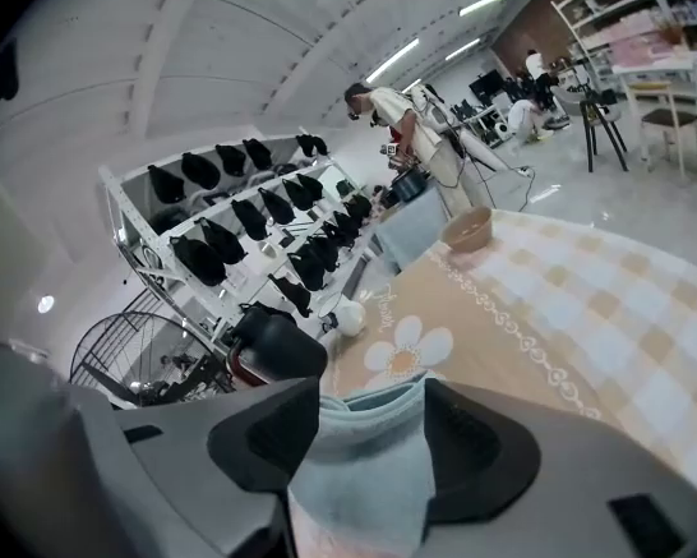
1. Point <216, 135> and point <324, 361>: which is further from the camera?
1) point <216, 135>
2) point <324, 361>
1)
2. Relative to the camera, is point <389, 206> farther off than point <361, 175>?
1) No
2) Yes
1)
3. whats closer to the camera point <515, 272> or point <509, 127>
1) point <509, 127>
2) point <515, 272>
2)
